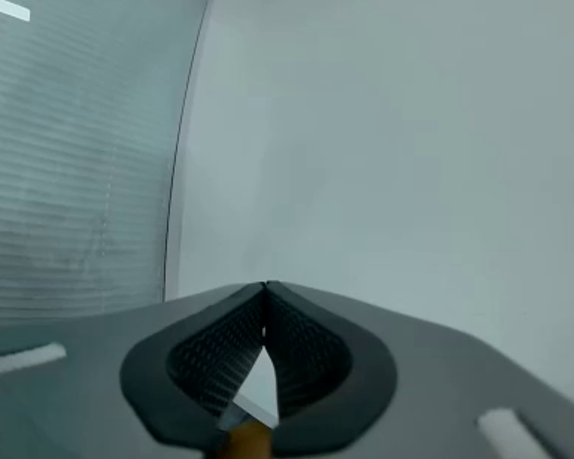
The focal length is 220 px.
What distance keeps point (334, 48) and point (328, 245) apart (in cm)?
61.6

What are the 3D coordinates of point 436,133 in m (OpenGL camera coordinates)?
(0.361, 0.211, -0.453)

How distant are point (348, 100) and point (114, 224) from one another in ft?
2.288

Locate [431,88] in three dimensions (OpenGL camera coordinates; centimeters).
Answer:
(37.3, 33.1, -44.0)

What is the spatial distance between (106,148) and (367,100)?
684 millimetres

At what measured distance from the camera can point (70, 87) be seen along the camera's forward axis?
0.309 meters

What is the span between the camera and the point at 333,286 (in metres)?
0.613

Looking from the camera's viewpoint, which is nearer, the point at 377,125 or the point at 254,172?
the point at 377,125

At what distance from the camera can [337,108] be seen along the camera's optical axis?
58.0cm

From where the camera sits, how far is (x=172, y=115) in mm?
518

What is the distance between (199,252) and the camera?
61.6 centimetres

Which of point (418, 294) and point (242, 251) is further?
point (242, 251)

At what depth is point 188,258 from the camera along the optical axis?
594 millimetres

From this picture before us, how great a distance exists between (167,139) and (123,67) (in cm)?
22.8

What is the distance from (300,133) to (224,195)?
0.306 metres

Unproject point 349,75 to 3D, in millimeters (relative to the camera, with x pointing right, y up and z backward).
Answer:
(194, 443, -550)

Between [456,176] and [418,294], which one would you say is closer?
[456,176]

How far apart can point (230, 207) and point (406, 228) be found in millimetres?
496

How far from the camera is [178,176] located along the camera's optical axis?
21.62 inches

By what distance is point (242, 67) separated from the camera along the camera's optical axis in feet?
2.176

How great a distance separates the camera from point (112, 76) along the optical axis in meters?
0.376
